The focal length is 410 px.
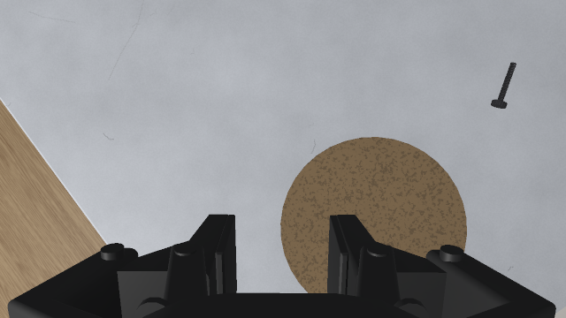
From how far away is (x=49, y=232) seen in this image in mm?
1185

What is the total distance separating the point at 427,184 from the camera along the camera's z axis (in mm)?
209

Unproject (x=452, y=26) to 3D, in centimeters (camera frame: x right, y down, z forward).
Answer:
(8.8, -6.9, 21.1)

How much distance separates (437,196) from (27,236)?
1.299 metres

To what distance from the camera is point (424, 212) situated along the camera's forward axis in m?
0.210

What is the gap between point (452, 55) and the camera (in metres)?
0.211

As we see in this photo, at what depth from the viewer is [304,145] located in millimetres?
217

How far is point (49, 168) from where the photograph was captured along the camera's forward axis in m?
1.182

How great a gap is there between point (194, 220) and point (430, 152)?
0.131m

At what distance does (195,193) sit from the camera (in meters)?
0.222

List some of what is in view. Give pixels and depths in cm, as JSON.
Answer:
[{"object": "coaster", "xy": [379, 197], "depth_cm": 21.1}, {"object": "bolt", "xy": [504, 88], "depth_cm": 20.5}]

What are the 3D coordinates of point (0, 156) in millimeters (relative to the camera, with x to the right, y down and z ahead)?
(-827, -6, 1191)

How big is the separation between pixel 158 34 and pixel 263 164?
3.58 inches

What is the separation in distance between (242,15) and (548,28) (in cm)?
15.8

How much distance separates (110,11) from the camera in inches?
8.77
